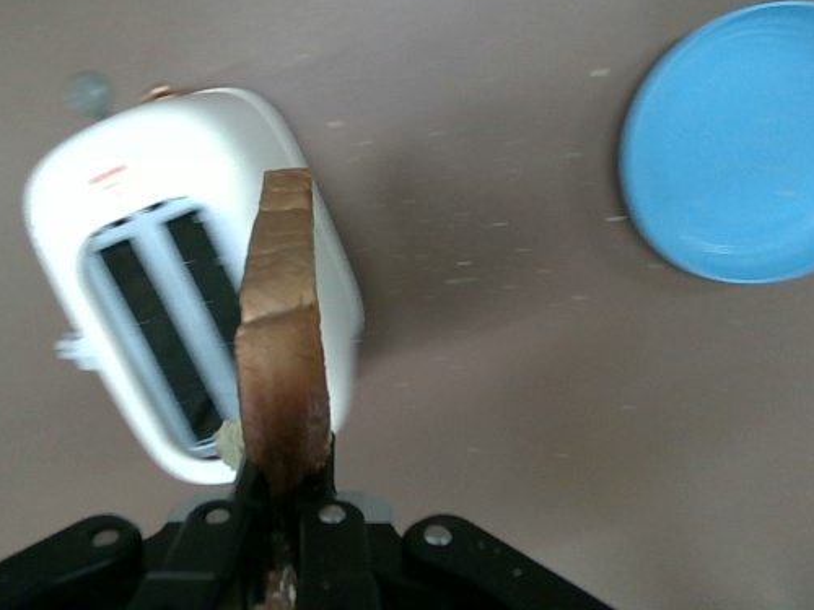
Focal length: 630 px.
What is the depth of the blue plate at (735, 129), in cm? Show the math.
Physical span ≈ 19.3 cm
Edge pixels: (732, 13), (732, 282)
Span in the image = 282 − 13 = 269 px
Depth = focal length × physical span / span in the image = 630 × 19.3 / 269 = 45.2 cm
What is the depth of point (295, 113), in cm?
47.7
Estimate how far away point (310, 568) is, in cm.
9.5
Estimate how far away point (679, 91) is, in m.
0.451
